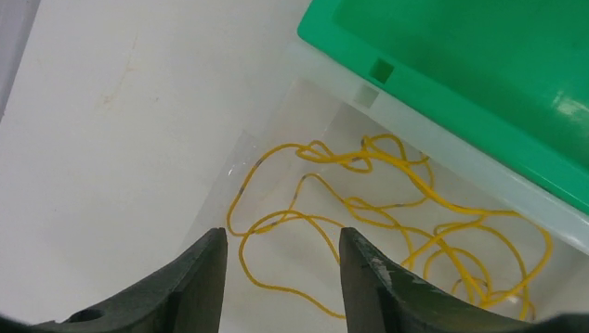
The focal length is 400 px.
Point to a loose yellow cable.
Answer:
[372, 152]

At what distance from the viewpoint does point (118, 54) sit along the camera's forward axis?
0.893ft

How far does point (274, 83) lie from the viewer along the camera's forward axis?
236mm

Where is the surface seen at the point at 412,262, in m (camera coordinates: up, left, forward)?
(-0.052, -0.063, 0.213)

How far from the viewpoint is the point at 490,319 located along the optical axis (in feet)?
0.213

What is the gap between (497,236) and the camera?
0.654 feet

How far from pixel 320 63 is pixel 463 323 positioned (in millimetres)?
105

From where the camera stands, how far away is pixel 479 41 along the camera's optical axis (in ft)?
0.645

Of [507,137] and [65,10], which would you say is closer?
[507,137]

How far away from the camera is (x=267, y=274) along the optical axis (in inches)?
9.70

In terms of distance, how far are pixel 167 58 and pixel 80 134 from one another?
0.092m

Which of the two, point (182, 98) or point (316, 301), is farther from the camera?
point (182, 98)

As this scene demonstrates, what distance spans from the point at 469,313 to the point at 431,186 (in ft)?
0.468

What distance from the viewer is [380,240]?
219 millimetres

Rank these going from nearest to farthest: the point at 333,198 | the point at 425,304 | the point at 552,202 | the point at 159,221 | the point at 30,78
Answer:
the point at 425,304 < the point at 552,202 < the point at 333,198 < the point at 159,221 < the point at 30,78

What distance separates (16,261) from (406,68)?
1.144 feet

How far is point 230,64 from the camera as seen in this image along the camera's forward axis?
0.802ft

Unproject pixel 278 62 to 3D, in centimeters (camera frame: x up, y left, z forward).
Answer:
(6.0, 0.9, 23.4)
